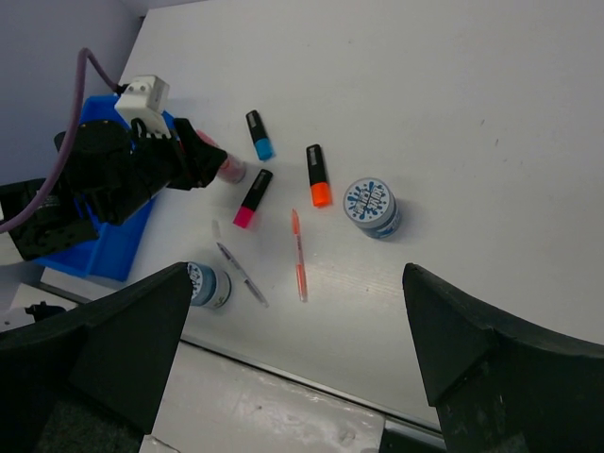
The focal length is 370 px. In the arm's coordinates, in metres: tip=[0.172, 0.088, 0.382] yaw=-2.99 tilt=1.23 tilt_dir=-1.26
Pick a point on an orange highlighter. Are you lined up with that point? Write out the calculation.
Orange highlighter: pixel (317, 175)
Spot straight below the gripper: (420, 324)
Offset right in the image ≈ -0.134 m
Offset up in the image ≈ 0.224 m
Image right, in the arm's axes = (cos(yaw), sin(yaw)) = (cos(-2.99), sin(-2.99)) = (-0.989, -0.151)
Image up, in the arm's axes = (-sin(yaw), cos(yaw)) = (0.151, -0.989)
Move = offset right × image right + offset up × image up = -0.134 × (-0.989, -0.151) + 0.224 × (0.151, -0.989) = (0.166, -0.201) m
Target = tip + move = (0.172, 0.088) + (0.166, -0.201) = (0.338, -0.113) m
Length of the move = √(0.166² + (-0.201)²) = 0.261 m
Lined up (within 0.02 m)? 0.261 ≥ 0.02, so no
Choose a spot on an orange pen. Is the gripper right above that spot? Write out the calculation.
Orange pen: pixel (300, 273)
Spot straight below the gripper: (420, 324)
Offset right in the image ≈ -0.168 m
Offset up in the image ≈ 0.075 m
Image right, in the arm's axes = (cos(yaw), sin(yaw)) = (cos(-2.99), sin(-2.99)) = (-0.989, -0.151)
Image up, in the arm's axes = (-sin(yaw), cos(yaw)) = (0.151, -0.989)
Move = offset right × image right + offset up × image up = -0.168 × (-0.989, -0.151) + 0.075 × (0.151, -0.989) = (0.177, -0.049) m
Target = tip + move = (0.172, 0.088) + (0.177, -0.049) = (0.349, 0.039) m
Length of the move = √(0.177² + (-0.049)²) = 0.184 m
Lined up (within 0.02 m)? 0.184 ≥ 0.02, so no
